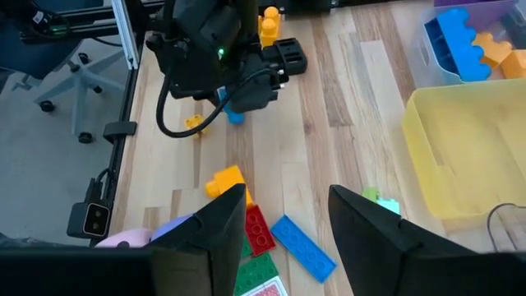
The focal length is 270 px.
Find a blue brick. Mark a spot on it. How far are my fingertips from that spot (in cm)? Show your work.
Where the fingertips would meet: at (289, 194), depth ≈ 10.9 cm
Blue brick: at (315, 260), depth ≈ 35.6 cm
Forward = object depth - fingertip depth = 35.6 - 10.9 = 24.7 cm
Right of the fingertips ≈ 5.9 cm
Down from the fingertips ≈ 13.0 cm
Distance = sqrt(forward^2 + right^2 + down^2) = sqrt(24.7^2 + 5.9^2 + 13.0^2) = 28.5 cm
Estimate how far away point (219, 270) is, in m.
0.067
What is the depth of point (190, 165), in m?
0.447
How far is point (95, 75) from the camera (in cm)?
150.4
